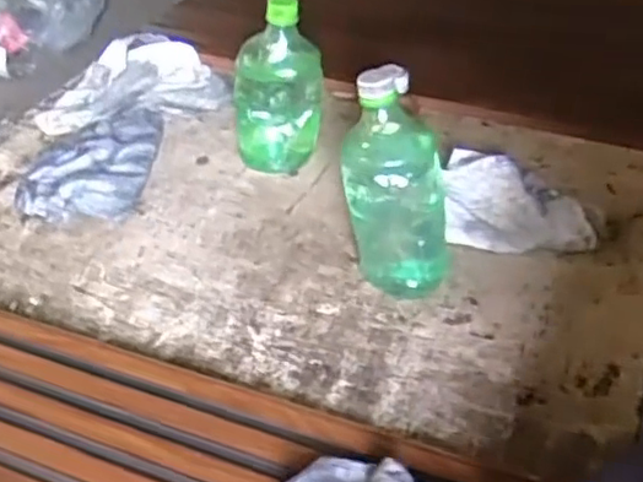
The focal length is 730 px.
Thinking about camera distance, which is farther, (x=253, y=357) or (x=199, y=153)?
(x=199, y=153)

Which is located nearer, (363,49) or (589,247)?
(589,247)

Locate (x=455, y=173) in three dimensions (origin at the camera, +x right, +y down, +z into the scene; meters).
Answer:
(0.142, -0.071, 0.776)

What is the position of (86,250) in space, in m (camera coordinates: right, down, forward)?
(-0.241, 0.010, 0.750)

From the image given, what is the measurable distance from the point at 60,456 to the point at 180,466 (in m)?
0.095

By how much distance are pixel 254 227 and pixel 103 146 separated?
217 mm

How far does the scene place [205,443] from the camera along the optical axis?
1.834ft

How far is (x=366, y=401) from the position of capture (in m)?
0.597

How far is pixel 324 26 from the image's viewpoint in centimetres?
108.6

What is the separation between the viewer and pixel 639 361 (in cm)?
62.4

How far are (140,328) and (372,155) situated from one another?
0.867ft

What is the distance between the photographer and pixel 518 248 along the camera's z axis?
2.336 ft

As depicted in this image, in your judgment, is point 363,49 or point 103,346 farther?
point 363,49

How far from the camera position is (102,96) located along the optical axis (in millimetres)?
959

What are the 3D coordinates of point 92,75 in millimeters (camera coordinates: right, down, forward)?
(-313, -227, 993)

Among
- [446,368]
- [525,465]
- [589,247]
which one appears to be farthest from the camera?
[589,247]

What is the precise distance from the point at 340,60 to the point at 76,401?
704 mm

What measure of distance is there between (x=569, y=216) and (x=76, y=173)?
20.70 inches

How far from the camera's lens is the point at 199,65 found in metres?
1.025

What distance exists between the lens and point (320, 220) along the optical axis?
2.527 ft

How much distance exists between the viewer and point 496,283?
68.4 cm

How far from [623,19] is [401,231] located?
778 mm

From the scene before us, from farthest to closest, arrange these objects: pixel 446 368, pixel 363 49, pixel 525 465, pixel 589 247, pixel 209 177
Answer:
pixel 363 49, pixel 209 177, pixel 589 247, pixel 446 368, pixel 525 465
